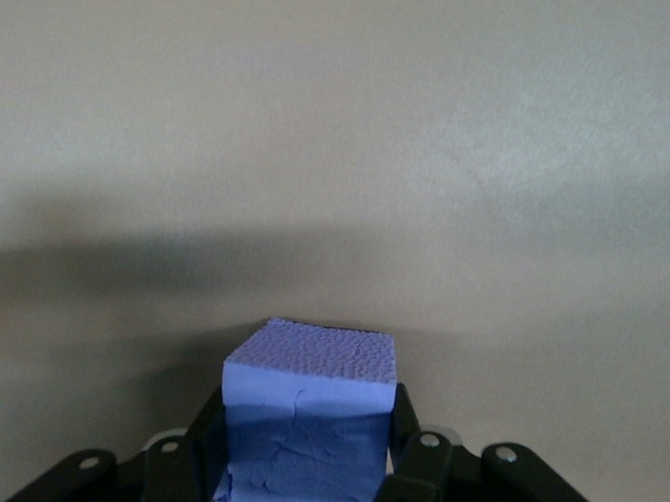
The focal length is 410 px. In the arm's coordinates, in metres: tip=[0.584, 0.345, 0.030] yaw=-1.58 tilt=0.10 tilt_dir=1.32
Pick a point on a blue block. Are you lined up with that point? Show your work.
Blue block: at (310, 389)
Going straight down, the gripper lands at: (310, 399)
Offset right in the image ≈ 0.004 m
Offset up in the image ≈ 0.017 m
Image right, in the arm's axes = (cos(yaw), sin(yaw)) = (cos(-1.58), sin(-1.58)) = (-0.009, -1.000)
Image up, in the arm's axes = (-sin(yaw), cos(yaw)) = (1.000, -0.009)
Move = offset right × image right + offset up × image up = 0.004 × (-0.009, -1.000) + 0.017 × (1.000, -0.009) = (0.017, -0.004) m
New position = tip + move = (0.584, 0.345) + (0.017, -0.004) = (0.601, 0.341) m
Distance to move = √(0.017² + (-0.004)²) = 0.017 m
Lined up (within 0.02 m)? 0.017 < 0.02, so yes
